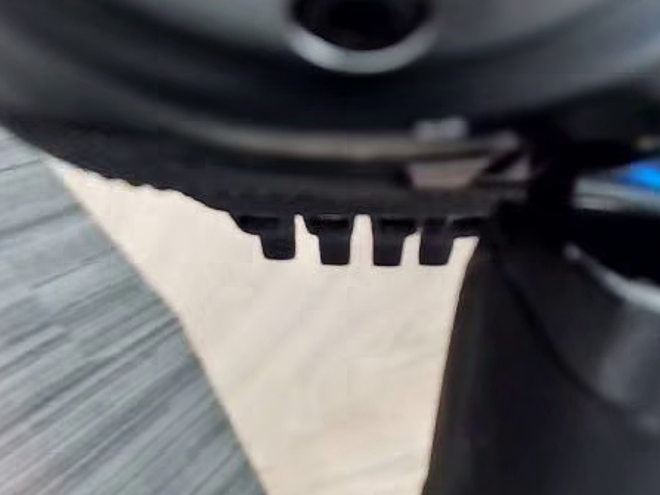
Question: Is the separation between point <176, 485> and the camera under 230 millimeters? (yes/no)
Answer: No

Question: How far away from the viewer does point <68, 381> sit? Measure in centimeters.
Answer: 56.0 centimeters

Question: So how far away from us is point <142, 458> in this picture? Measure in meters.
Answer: 0.548 meters

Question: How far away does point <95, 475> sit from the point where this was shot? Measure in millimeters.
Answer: 517 millimeters

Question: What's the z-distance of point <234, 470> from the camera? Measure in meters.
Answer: 0.584 meters

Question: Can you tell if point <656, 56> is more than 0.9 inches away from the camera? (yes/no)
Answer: Yes

